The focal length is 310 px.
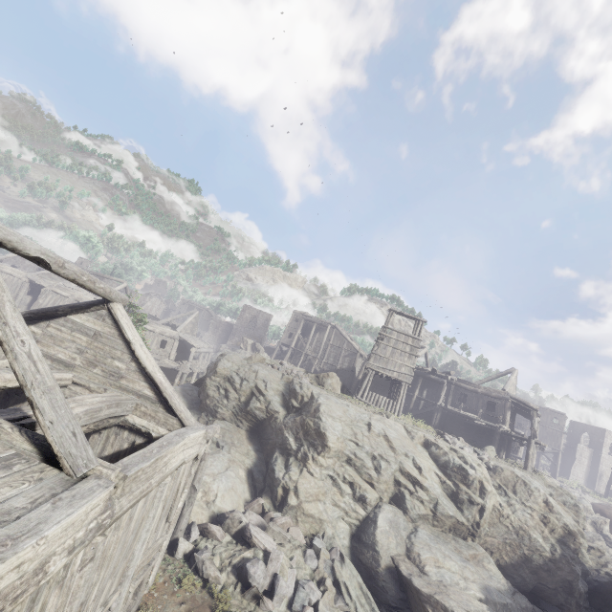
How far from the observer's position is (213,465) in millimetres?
14930

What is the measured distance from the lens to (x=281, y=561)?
10797 mm

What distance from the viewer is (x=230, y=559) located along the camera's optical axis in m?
10.7

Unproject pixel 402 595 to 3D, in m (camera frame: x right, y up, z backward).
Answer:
(3.76, -11.32, -11.98)

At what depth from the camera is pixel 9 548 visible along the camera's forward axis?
3166 millimetres

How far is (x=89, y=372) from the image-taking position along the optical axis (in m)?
9.59

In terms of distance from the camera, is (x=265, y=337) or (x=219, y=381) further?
(x=265, y=337)

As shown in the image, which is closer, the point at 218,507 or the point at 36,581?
the point at 36,581

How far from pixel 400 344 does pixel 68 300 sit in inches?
1334

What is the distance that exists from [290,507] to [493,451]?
631 inches

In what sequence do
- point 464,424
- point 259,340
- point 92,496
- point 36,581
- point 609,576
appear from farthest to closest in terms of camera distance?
1. point 259,340
2. point 464,424
3. point 609,576
4. point 92,496
5. point 36,581

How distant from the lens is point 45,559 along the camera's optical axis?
3.66m

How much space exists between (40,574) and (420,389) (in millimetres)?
32434

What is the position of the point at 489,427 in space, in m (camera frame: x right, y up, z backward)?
(15.57, -10.37, -26.02)

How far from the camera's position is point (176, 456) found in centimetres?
750

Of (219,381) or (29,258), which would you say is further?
(219,381)

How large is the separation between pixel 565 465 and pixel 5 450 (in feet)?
275

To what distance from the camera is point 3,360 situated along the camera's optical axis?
9.33 m

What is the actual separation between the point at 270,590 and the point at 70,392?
29.6 ft

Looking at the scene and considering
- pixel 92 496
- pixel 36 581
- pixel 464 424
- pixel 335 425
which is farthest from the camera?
pixel 464 424

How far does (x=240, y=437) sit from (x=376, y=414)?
848 cm

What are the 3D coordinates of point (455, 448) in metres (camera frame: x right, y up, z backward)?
(9.02, -8.56, -18.45)

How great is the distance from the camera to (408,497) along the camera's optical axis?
1552 centimetres
